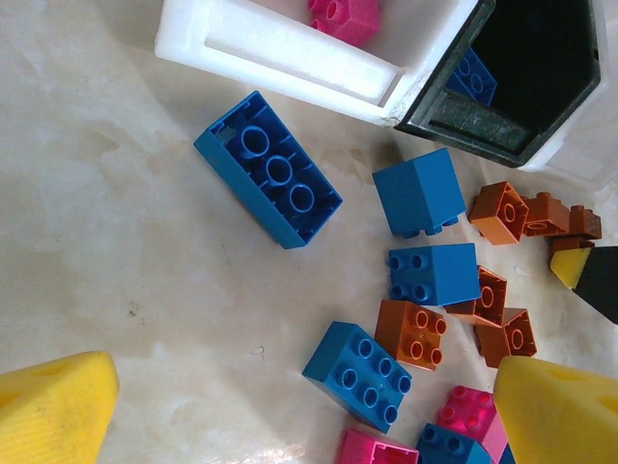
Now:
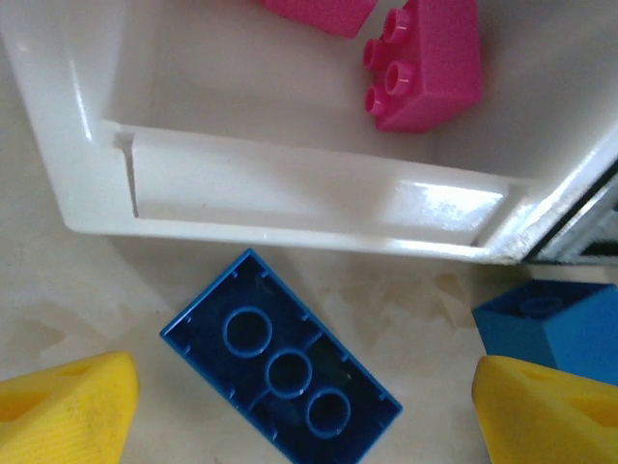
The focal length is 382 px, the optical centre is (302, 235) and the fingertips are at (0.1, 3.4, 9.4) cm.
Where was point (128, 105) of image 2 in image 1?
out of view
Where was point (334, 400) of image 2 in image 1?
[304, 193]
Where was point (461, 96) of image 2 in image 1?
[369, 25]
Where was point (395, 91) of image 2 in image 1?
[333, 18]
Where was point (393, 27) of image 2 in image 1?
out of view
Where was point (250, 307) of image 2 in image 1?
[256, 127]
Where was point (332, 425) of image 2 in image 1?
[304, 206]
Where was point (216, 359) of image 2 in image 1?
[237, 156]
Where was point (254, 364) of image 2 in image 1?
[258, 164]
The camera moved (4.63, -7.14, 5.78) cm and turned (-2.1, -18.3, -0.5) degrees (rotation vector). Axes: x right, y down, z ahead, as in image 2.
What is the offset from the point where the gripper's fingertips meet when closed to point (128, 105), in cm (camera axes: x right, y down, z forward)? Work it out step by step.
In image 1: out of view, so can't triangulate
Depth ≈ 8.7 cm
Right of the camera = (x - centre x) * depth / focal length = (128 - 302) * 8.7 / 382 = -4.0 cm
Down from the camera = (y - centre y) * depth / focal length = (105 - 235) * 8.7 / 382 = -3.0 cm
From the fingertips = (right, down, depth) - fingertips = (-4.0, -3.0, 8.7) - (0.1, 3.4, 9.4) = (-4.1, -6.4, -0.7) cm
Is that point where the fingertips would close? no
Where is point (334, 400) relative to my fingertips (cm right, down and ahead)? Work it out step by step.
In image 1: (304, 193)
Lens distortion: small
With the camera's turn undone = (304, 193) rotated by (2.1, 18.3, 0.5) degrees = (431, 176)
Parallax in y = 176 - 400 = -224 px
Pixels from centre = 176 - 235 = -59 px
Depth = (focal length * move down - pixels from centre * move ahead) / parallax = (382 * (-7.14) - (-59) * 5.78) / (-224) = (-2727.48 - (-341.02)) / (-224) = -2386.46 / (-224) = 10.7 cm
Right of the camera = (x - centre x) * depth / focal length = (334 - 302) * 10.7 / 382 = 0.9 cm
Down from the camera = (y - centre y) * depth / focal length = (400 - 235) * 10.7 / 382 = 4.6 cm
From the fingertips = (right, down, depth) - fingertips = (0.9, 4.6, 10.7) - (0.1, 3.4, 9.4) = (0.8, 1.2, 1.3) cm
Is that point where the fingertips would close? maybe
